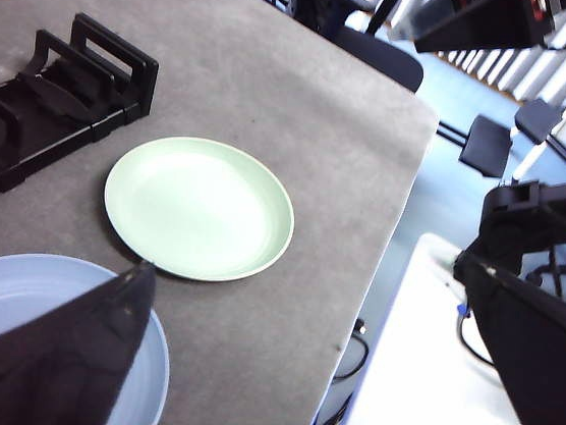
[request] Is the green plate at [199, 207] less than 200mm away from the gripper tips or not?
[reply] No
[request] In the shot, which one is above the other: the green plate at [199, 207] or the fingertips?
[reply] The green plate at [199, 207]
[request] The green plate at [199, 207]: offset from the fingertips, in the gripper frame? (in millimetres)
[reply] 125 to the left, 137 down, 358 forward
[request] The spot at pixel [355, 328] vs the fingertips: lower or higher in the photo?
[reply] Lower
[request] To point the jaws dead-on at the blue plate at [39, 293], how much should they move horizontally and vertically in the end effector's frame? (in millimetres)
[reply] 223 to the left, 148 down
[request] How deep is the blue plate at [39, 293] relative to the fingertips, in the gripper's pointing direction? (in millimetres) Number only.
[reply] 210
